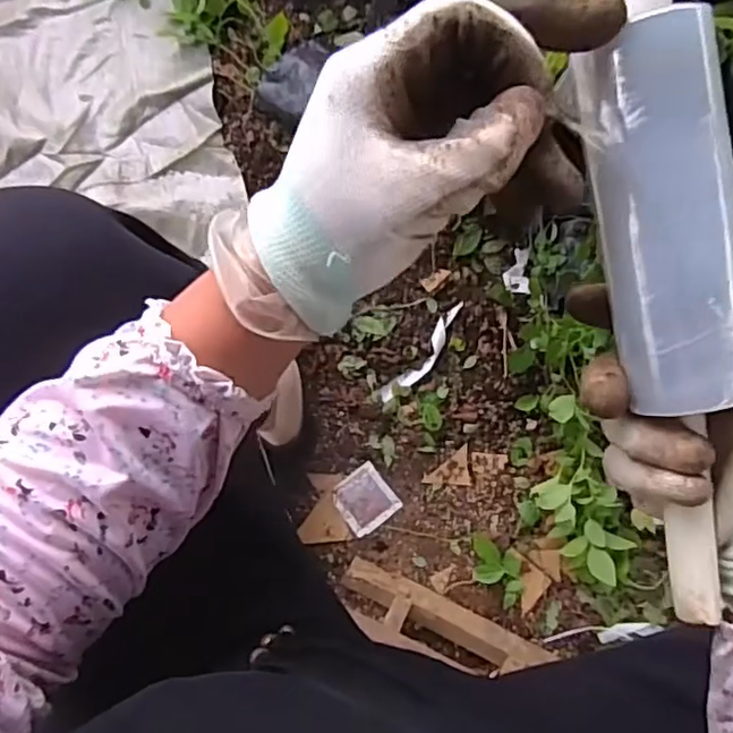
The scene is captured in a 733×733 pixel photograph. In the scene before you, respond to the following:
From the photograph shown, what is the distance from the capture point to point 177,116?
2.859 feet

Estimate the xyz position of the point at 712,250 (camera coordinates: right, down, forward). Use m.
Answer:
(0.136, -0.045, 0.267)

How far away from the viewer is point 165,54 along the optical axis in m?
0.876

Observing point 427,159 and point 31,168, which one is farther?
point 31,168

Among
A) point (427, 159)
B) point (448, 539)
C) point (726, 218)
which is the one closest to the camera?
point (427, 159)

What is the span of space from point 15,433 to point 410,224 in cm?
18.2

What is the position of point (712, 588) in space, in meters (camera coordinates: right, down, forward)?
(0.153, 0.099, 0.293)

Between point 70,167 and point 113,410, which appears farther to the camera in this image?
point 70,167

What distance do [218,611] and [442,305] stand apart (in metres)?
0.512

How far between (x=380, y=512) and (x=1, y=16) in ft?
2.558

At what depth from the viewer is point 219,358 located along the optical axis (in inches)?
10.86

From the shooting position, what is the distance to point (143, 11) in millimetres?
900

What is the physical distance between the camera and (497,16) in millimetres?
235

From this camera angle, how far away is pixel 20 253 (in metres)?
0.348

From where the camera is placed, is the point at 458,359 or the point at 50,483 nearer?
the point at 50,483

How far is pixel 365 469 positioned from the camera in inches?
32.53

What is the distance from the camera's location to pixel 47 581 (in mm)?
277

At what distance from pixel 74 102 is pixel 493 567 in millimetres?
755

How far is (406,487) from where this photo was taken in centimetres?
82.3

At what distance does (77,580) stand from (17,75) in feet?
2.602

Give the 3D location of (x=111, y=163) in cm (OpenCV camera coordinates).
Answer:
(-30.3, -24.0, 83.8)

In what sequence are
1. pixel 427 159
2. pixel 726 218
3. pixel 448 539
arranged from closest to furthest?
pixel 427 159, pixel 726 218, pixel 448 539

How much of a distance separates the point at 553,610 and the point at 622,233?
0.613 meters
